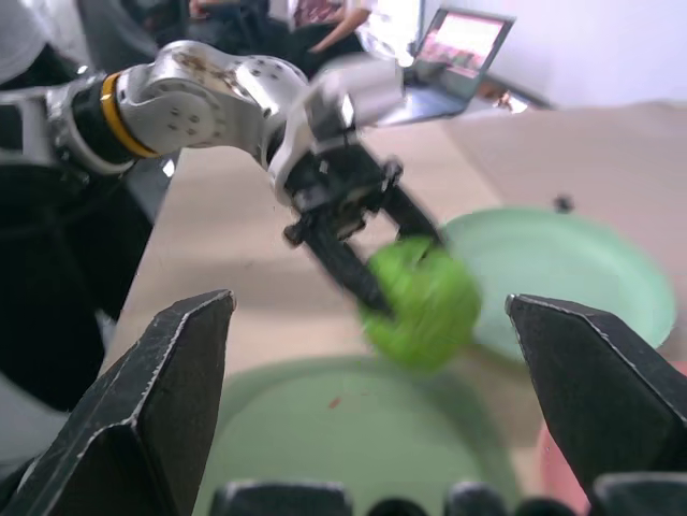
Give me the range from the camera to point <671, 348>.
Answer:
31.3 cm
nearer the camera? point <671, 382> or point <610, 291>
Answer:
point <671, 382>
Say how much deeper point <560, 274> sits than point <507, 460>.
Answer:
12.9 cm
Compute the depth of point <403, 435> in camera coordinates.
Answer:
26.5 cm
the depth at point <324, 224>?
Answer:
24.8 cm
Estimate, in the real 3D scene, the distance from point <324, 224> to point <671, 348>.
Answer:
28.0 cm
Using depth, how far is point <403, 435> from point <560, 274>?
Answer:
21.9 cm
